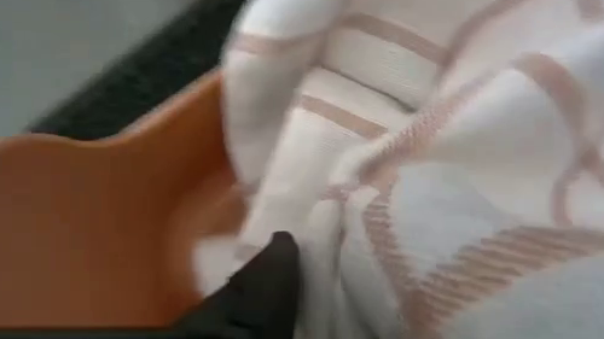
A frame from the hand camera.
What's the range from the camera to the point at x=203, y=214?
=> 7.7 in
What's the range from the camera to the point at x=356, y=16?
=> 5.2 in
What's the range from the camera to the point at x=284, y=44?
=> 5.0 in
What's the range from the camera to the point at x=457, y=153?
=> 3.5 in
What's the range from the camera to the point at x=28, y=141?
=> 4.4 in
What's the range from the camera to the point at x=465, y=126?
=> 3.6 in
